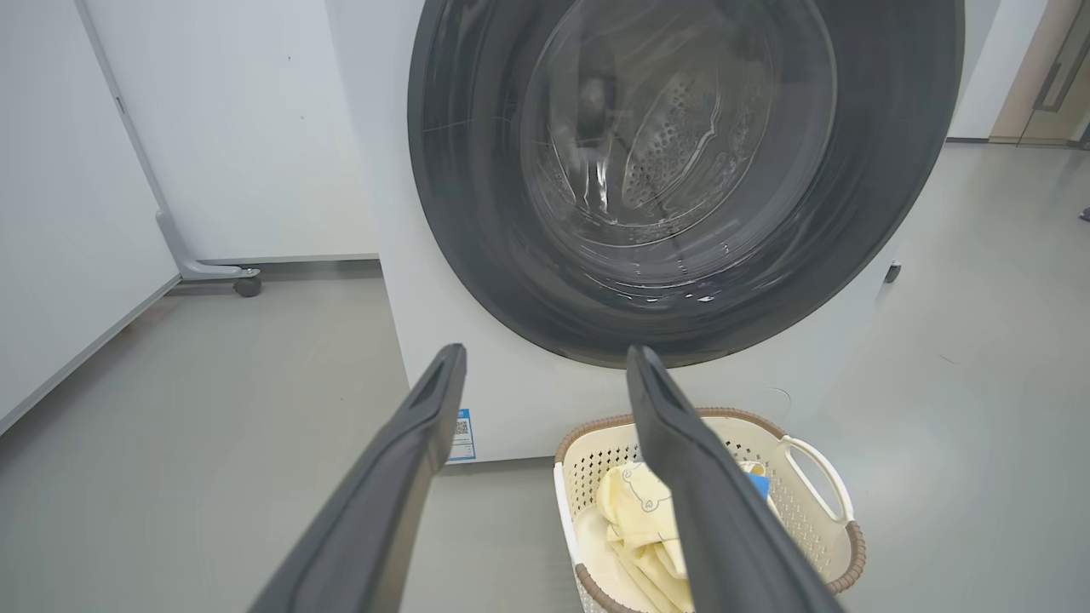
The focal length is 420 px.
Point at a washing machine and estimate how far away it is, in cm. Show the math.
Position in the image: (649, 160)
Edge pixels: (379, 230), (896, 230)
Apparent size = 896 - 379 = 517 px
Actual size ≈ 50.7 cm
Depth = focal length * actual size / apparent size = 420 * 50.7 / 517 = 41.2 cm
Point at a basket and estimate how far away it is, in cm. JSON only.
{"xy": [599, 445], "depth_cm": 53.4}
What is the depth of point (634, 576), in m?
0.467
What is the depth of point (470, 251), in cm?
39.5
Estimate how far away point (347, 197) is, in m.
1.027
